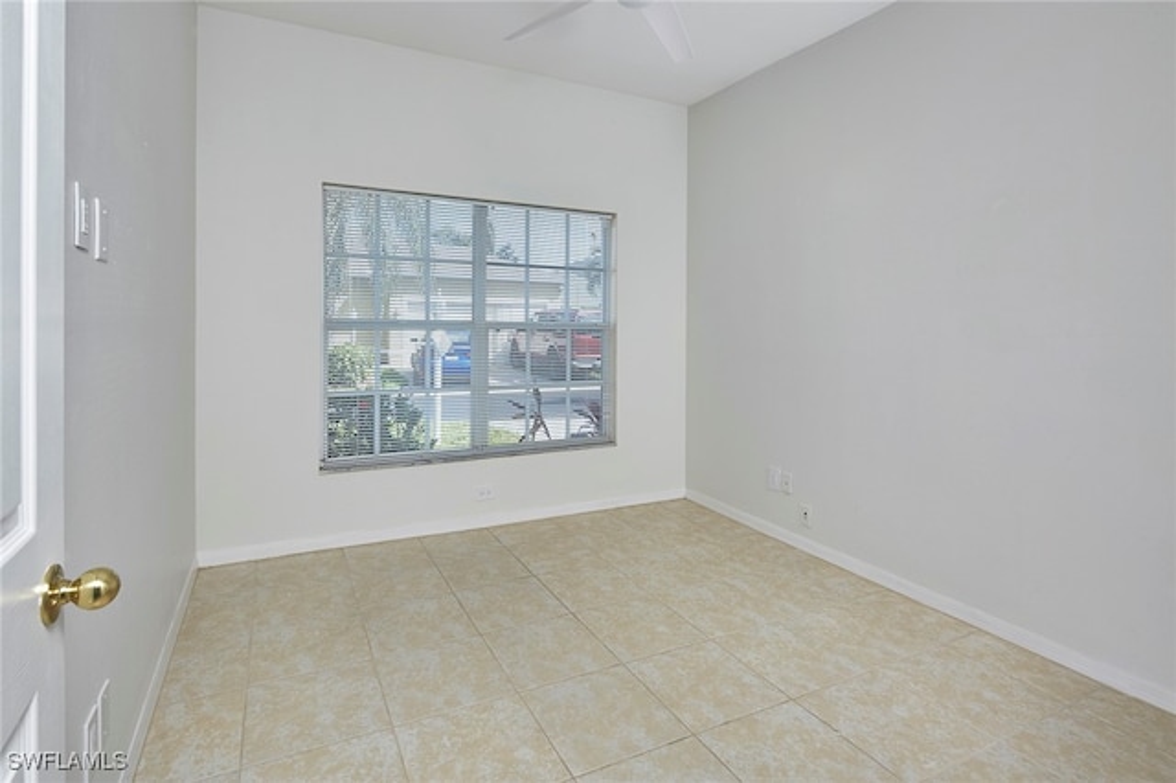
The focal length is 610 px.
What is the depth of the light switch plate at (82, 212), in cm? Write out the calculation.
Opposite edges: (80, 182), (80, 250)
Real size ≈ 13.7 cm
Size in pixels = 250 - 182 = 68 px
Distance from the camera = focal length * real size / size in pixels = 610 * 13.7 / 68 = 122.9 cm
